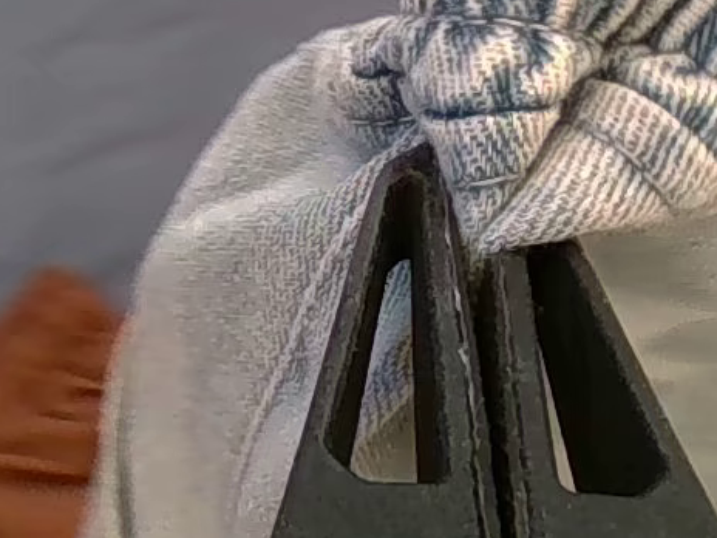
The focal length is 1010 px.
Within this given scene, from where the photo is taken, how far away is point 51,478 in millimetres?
400

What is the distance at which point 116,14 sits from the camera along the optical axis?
1.771 feet

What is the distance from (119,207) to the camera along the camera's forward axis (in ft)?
1.592

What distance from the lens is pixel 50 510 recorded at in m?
0.394

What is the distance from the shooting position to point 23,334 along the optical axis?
1.371 ft

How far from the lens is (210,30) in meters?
0.547

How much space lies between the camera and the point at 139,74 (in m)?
0.524
